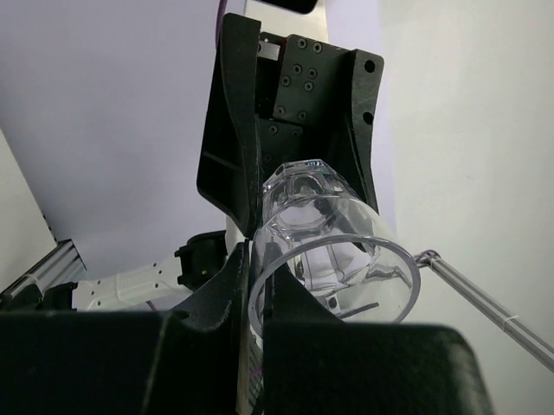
Of the two, the point at (319,90) and the point at (200,128), the one nearest the camera is the point at (319,90).
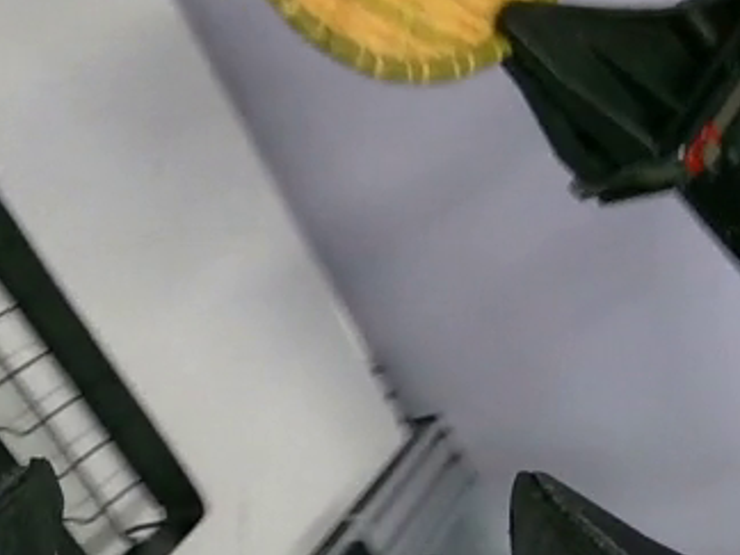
Of the two, the point at (46,375) and the point at (704,366), the one nearest the camera is the point at (46,375).
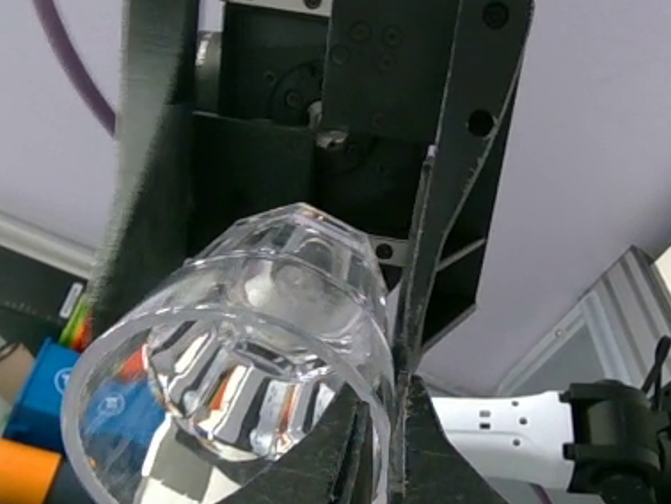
Of the two, the point at (165,181) and the point at (547,125), the one nearest the camera is the point at (165,181).
